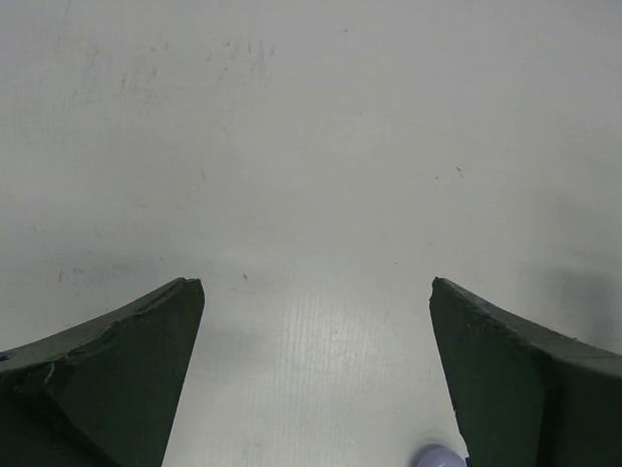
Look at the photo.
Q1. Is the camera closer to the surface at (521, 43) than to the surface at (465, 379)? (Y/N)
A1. N

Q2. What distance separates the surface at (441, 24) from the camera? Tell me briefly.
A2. Approximately 42 cm.

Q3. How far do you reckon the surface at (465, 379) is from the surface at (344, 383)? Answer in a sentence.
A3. That's roughly 23 cm.

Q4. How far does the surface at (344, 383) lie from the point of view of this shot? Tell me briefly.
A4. Somewhere near 33 cm.

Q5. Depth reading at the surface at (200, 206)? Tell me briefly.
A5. Maybe 32 cm.

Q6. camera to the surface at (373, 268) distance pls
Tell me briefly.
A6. 35 cm or so.

